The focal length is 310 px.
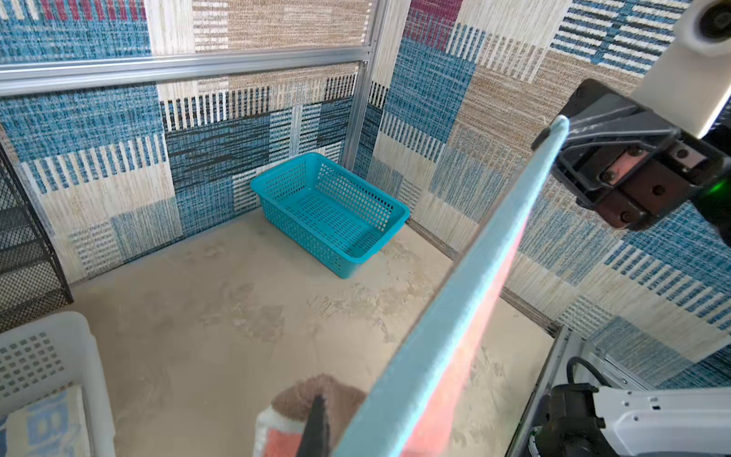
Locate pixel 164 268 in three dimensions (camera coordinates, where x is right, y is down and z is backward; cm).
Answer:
(-43.8, 8.2, -63.7)

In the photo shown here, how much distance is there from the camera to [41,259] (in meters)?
0.491

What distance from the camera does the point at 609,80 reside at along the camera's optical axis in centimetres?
58.1

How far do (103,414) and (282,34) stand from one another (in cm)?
68.0

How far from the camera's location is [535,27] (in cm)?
61.0

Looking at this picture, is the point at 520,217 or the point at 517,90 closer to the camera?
the point at 520,217

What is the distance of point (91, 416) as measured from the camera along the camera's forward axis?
14.31 inches

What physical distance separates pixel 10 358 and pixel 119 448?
193 millimetres

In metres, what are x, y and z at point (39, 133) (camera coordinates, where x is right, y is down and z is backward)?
(-0.506, -0.136, -0.416)

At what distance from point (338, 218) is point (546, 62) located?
57.7cm

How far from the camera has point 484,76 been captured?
0.702 m

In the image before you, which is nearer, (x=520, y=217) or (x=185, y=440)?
(x=520, y=217)

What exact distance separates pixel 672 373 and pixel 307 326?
730 millimetres

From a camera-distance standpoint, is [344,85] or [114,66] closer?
[114,66]

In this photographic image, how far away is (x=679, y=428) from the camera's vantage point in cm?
42.9

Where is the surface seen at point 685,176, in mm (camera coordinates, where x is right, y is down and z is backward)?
(216, -35, -234)

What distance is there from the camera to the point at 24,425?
37.0cm

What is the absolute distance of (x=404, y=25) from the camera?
76.8 cm

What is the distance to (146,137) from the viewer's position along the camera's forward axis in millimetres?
540

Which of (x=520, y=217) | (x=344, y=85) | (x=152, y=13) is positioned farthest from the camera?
(x=344, y=85)

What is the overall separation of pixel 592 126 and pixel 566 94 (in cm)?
50.4

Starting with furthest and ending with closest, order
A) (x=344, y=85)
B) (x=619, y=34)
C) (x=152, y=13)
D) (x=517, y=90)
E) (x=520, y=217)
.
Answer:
(x=344, y=85) > (x=517, y=90) > (x=619, y=34) > (x=152, y=13) > (x=520, y=217)

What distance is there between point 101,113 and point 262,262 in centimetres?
40.9
